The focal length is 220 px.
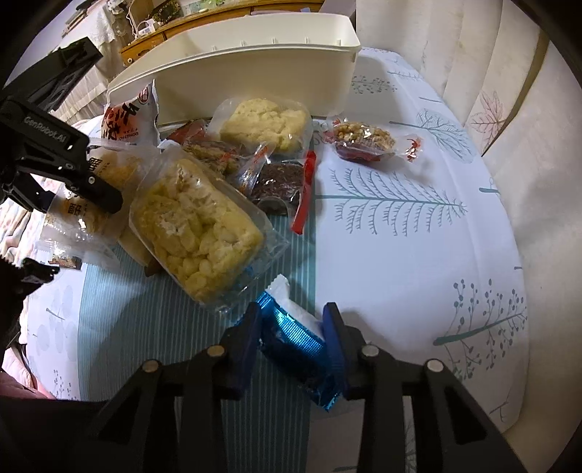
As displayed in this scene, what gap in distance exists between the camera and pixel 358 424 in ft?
0.35

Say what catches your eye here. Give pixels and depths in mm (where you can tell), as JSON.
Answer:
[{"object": "pale pastry", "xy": [264, 123], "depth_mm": 162}, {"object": "nut bar", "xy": [363, 140], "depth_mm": 156}, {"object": "dark seed bar", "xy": [279, 178], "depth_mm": 153}, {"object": "blue foil packet", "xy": [294, 339], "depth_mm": 110}, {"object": "wooden cabinet", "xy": [203, 22]}, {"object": "leaf-print tablecloth", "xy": [399, 237], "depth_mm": 153}]

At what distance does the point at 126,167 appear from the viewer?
0.443 feet

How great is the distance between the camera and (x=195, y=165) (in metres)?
0.13

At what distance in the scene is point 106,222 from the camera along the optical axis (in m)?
0.12

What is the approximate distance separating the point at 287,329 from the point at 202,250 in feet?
0.21

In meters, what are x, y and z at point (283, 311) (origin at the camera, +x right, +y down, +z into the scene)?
(-0.004, 0.032, 0.114)

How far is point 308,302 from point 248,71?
0.653ft

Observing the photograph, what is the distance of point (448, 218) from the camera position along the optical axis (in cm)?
15.6

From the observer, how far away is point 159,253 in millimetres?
118

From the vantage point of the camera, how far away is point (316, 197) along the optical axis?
0.17 meters

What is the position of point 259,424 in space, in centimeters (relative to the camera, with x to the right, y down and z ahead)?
(-2.1, 11.4, 11.1)

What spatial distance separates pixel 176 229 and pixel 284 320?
0.268 ft

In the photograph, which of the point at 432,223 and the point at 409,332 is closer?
the point at 409,332

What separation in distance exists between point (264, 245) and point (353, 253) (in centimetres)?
6.3

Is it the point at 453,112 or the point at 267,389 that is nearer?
the point at 267,389

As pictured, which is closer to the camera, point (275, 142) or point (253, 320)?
point (253, 320)

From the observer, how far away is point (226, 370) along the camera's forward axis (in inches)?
2.69
